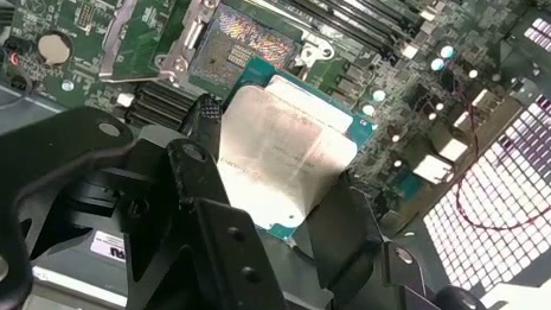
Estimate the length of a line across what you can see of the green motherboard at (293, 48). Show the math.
Real span ≈ 31.4 cm
Edge pixels: (7, 48), (499, 48)
Apparent span = 499 - 7 = 492 px
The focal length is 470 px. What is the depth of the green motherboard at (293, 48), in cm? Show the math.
Depth = focal length × real span / apparent span = 470 × 31.4 / 492 = 30.0 cm
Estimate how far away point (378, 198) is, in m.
0.37
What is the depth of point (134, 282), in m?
0.10
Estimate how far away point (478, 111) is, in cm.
31.1
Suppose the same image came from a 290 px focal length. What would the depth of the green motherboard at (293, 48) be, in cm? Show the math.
Depth = focal length × real span / apparent span = 290 × 31.4 / 492 = 18.5 cm
